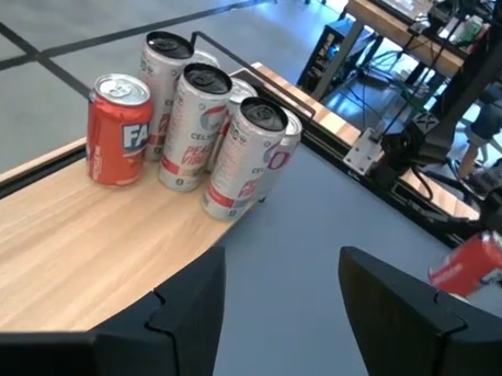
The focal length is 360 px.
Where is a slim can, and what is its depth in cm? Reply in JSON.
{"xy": [201, 99], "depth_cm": 37.8}
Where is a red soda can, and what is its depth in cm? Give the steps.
Position in the image: (483, 261)
Edge pixels: (469, 239), (491, 283)
Apparent size = √((491 - 469)² + (283 - 239)²) = 49 px
Real size ≈ 6.5 cm
Depth = focal length · real size / apparent size = 360 · 6.5 / 49 = 47.8 cm
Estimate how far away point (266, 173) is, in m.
0.472
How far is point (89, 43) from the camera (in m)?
2.236
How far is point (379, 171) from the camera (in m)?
0.696
